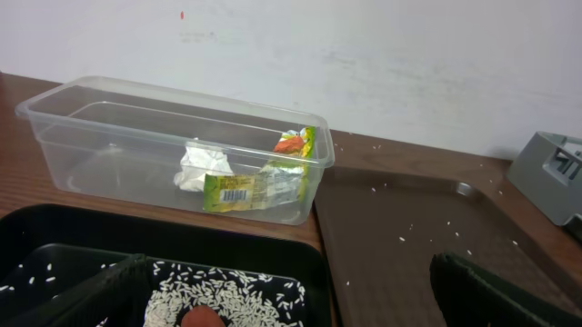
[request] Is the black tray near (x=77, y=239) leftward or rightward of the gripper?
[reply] left
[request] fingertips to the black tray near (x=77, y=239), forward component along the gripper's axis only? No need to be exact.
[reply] approx. 14 centimetres
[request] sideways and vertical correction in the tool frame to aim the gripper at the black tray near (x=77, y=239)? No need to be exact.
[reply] left 20 centimetres and down 11 centimetres
